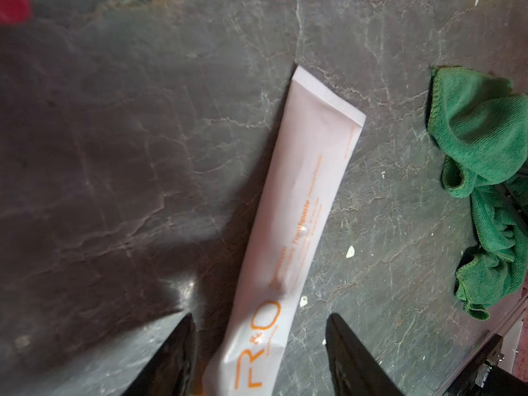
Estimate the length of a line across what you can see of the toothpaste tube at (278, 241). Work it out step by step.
Physical size ≈ 3.6 cm
Edge pixels: (250, 233), (315, 252)
Size in the image = √((315 - 250)² + (252 - 233)²) = 68 px
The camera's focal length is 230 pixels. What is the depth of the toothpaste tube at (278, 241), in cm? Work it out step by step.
Distance from the camera = focal length × physical size / size in the image = 230 × 3.6 / 68 = 12.2 cm
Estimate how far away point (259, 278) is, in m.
0.113
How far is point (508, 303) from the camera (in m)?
0.455
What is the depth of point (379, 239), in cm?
18.6
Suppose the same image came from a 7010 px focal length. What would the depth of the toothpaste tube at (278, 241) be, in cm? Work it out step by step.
Distance from the camera = focal length × physical size / size in the image = 7010 × 3.6 / 68 = 371.1 cm
